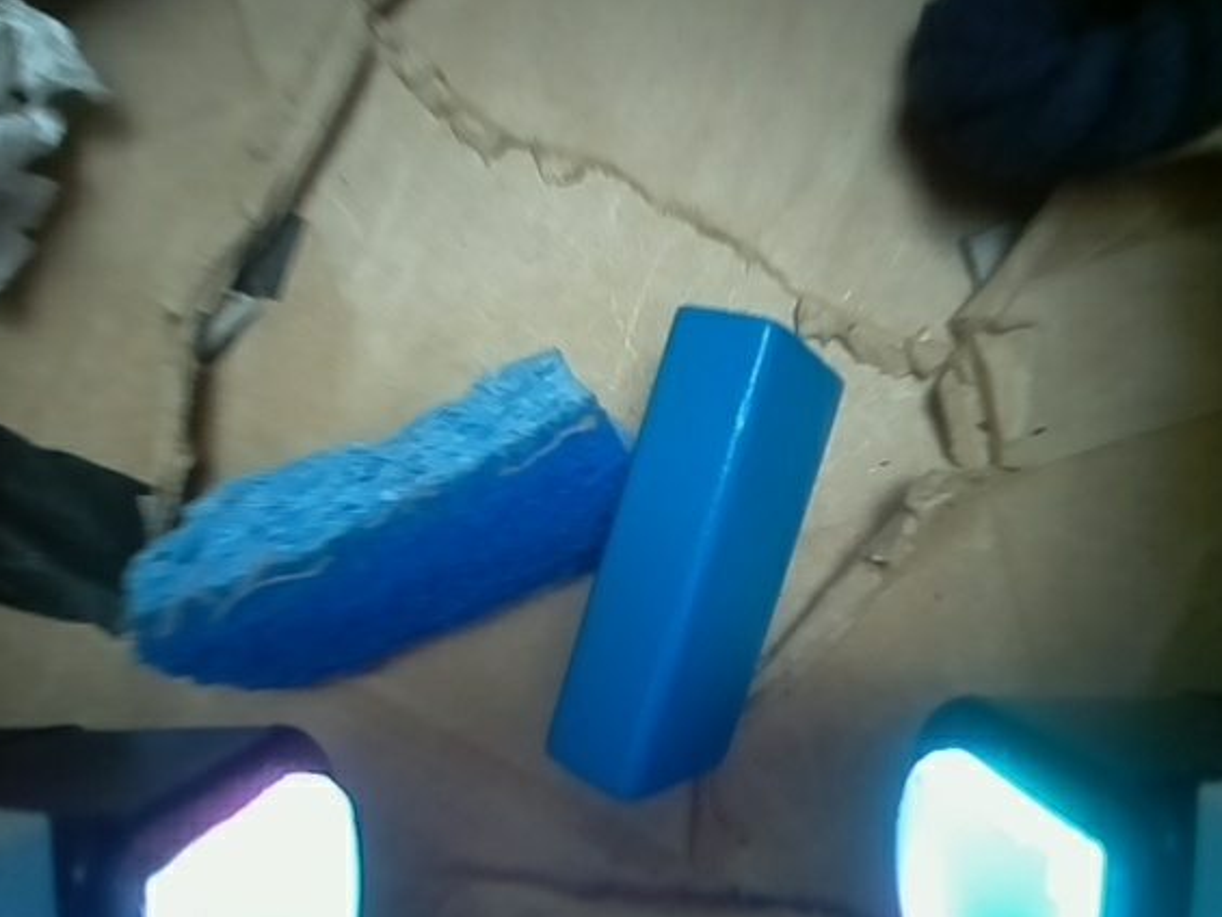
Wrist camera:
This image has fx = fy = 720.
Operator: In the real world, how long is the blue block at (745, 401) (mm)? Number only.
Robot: 61
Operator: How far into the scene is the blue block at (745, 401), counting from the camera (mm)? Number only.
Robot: 86
